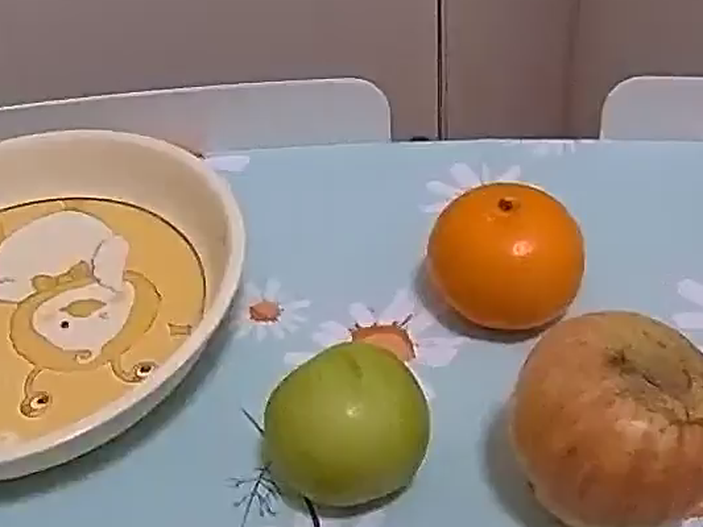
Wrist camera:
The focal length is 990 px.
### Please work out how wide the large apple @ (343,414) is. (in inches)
2.1

